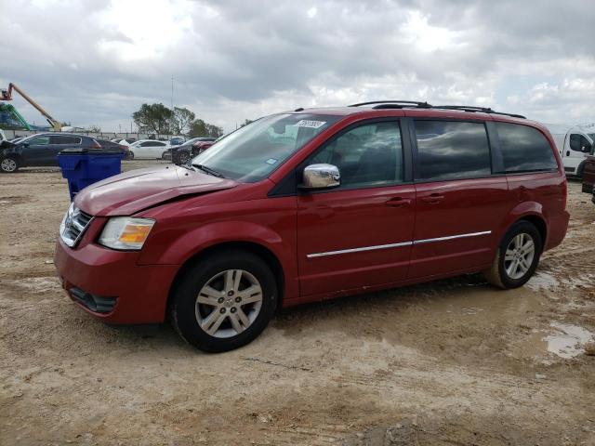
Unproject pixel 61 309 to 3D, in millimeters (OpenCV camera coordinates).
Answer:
(-1954, 721, 3969)

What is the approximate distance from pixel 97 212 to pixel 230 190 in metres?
0.89

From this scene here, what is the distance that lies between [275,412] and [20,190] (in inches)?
467

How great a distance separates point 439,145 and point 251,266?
2.09 meters

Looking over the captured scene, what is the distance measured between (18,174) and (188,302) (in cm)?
1715

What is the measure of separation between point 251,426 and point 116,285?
1.22m

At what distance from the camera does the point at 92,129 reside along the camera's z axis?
60844mm

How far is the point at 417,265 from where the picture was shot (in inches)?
165

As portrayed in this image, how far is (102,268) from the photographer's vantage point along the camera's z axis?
9.91 ft

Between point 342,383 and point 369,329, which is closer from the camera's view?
point 342,383

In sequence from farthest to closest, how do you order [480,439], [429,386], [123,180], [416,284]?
1. [416,284]
2. [123,180]
3. [429,386]
4. [480,439]

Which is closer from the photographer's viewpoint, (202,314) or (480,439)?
(480,439)

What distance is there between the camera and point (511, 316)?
170 inches

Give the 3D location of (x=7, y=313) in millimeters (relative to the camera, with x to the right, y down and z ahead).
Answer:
(-2338, 732, 3865)

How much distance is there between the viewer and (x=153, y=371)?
3123 mm

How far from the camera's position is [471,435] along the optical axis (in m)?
2.63

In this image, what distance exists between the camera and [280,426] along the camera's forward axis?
263 cm

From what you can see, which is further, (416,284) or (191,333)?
(416,284)

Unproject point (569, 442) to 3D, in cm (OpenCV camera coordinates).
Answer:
(148, 119, 260)

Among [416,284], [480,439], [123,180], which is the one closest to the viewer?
[480,439]

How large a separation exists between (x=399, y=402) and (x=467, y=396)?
455 millimetres

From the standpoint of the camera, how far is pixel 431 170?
4.17 m

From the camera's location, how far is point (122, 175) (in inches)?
166
